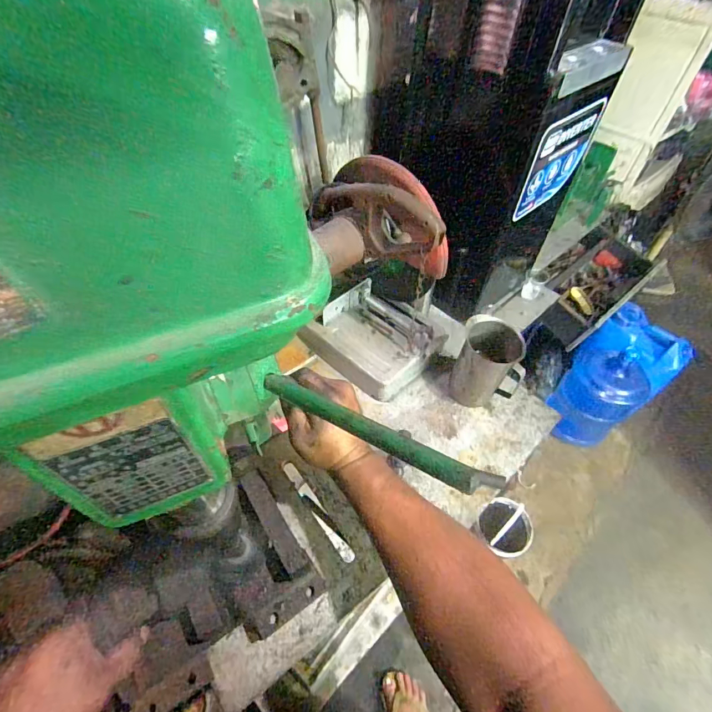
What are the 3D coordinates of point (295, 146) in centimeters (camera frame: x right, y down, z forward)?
(-14.8, -51.0, 98.2)

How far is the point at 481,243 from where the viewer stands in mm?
1028

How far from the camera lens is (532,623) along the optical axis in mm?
296

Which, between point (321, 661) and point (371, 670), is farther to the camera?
point (371, 670)

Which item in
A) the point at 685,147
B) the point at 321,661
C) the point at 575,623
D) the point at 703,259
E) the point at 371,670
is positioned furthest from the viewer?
the point at 703,259

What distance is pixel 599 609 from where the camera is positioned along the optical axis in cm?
138.1

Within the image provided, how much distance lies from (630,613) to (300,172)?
5.752ft

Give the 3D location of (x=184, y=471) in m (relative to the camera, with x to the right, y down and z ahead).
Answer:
(-0.101, 0.068, 0.237)

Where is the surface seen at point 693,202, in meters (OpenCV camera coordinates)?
(1.758, -0.801, 2.103)

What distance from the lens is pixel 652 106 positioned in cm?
155.9

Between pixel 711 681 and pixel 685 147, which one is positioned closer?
pixel 711 681

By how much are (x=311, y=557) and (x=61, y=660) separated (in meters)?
0.248

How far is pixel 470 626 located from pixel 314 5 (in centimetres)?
103.4

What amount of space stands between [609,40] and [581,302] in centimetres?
86.5

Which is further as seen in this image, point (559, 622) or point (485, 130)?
point (559, 622)

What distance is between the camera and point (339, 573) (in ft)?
1.584

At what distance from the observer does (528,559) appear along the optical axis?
147.7cm

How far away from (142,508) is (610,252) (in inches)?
73.07

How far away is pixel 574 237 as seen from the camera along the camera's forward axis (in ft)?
4.783

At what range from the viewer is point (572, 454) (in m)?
1.723

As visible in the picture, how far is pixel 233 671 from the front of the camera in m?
0.429

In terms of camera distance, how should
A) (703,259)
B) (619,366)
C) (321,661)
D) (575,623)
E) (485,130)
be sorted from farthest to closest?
1. (703,259)
2. (619,366)
3. (575,623)
4. (485,130)
5. (321,661)

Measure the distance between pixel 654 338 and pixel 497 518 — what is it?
3.240 feet
